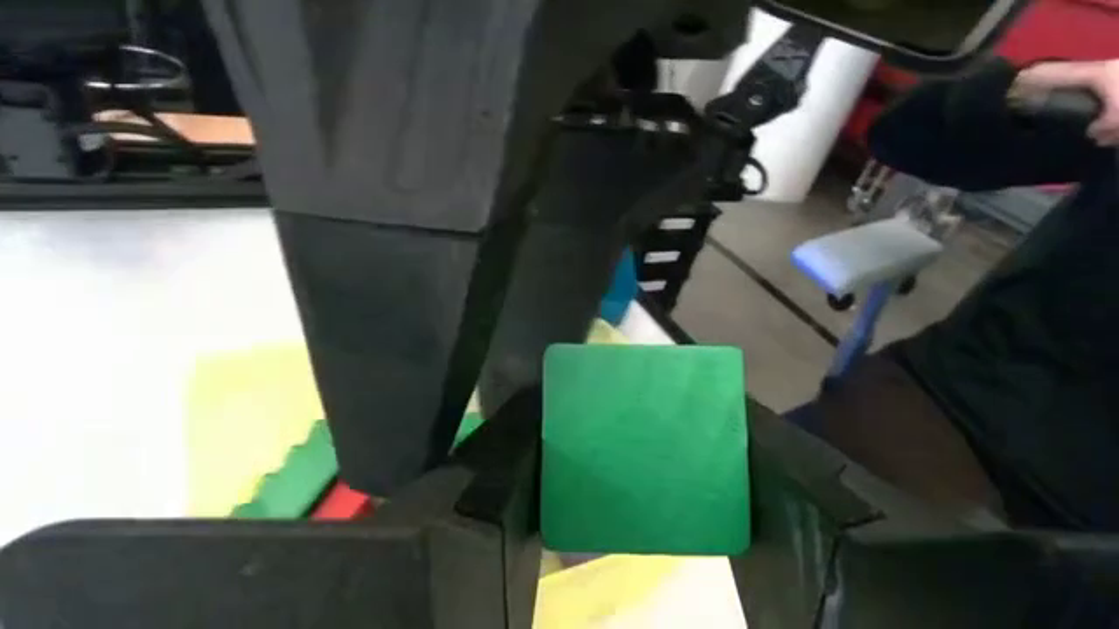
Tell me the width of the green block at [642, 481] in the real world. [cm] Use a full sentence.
For the green block at [642, 481], the width is 3.0cm.
